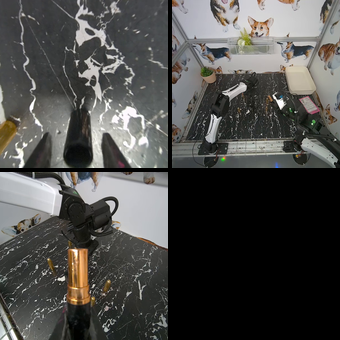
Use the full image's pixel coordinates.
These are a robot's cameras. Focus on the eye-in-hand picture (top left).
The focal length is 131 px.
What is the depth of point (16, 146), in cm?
13.7
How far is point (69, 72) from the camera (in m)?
0.124
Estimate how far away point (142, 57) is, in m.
0.119
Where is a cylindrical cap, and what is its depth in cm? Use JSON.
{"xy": [78, 141], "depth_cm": 8.8}
